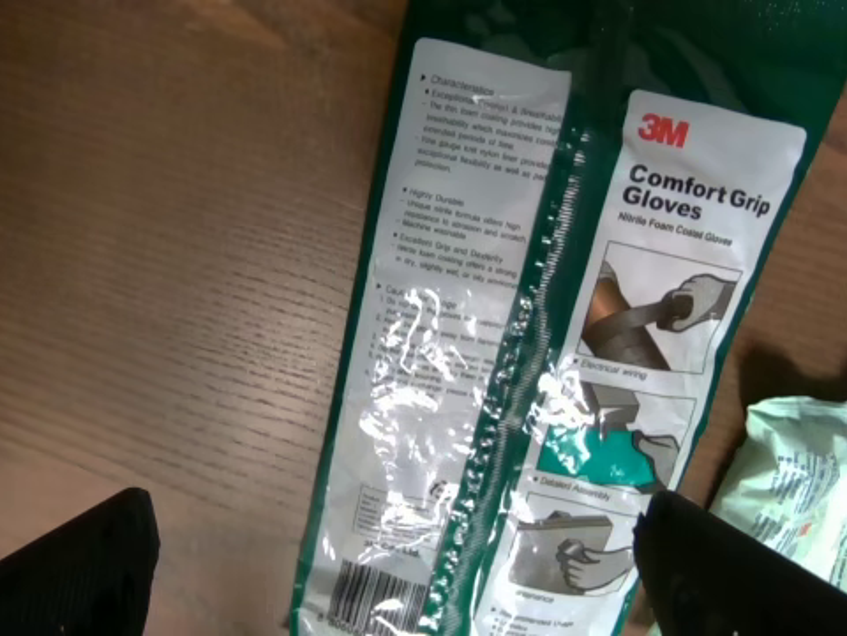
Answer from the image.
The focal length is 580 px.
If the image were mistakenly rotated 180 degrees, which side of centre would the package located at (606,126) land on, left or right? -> left
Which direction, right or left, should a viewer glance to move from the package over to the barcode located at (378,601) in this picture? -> left
